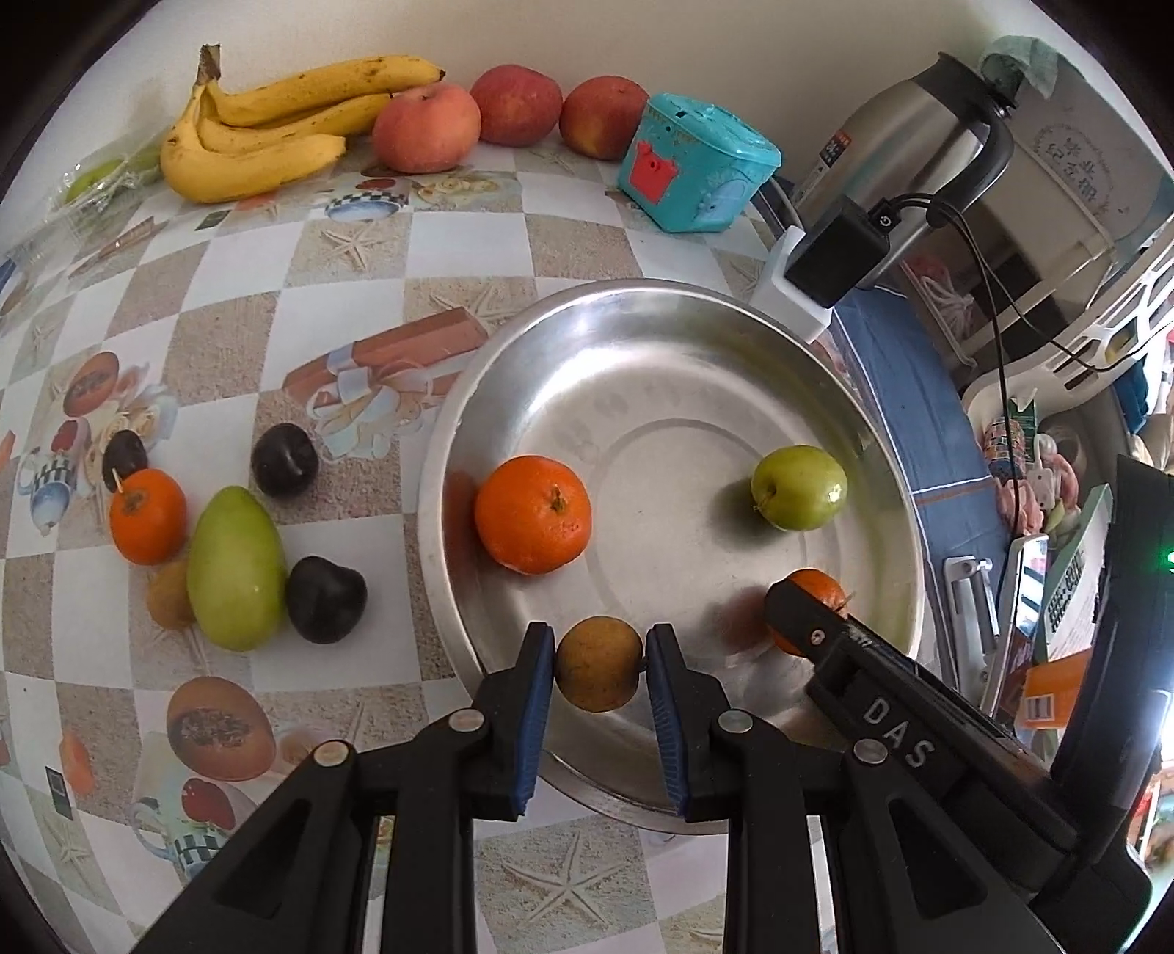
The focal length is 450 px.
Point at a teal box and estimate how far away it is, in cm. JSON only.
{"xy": [695, 164], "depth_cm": 20.6}
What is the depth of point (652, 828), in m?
0.116
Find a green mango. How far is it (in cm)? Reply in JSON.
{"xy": [234, 558], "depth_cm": 10.3}
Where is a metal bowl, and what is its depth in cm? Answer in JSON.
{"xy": [658, 389], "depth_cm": 20.8}
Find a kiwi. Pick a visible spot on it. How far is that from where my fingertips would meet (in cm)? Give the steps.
Where the fingertips would meet: pixel (593, 635), depth ~ 13.1 cm
Kiwi: pixel (601, 650), depth ~ 10.9 cm
Forward = object depth - fingertip depth = 10.9 - 13.1 = -2.2 cm
Right of the fingertips ~ 0.2 cm
Down from the fingertips ~ -0.2 cm
Distance = sqrt(forward**2 + right**2 + down**2) = sqrt((-2.2)**2 + 0.2**2 + (-0.2)**2) = 2.2 cm
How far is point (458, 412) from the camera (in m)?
0.142
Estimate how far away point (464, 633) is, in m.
0.121
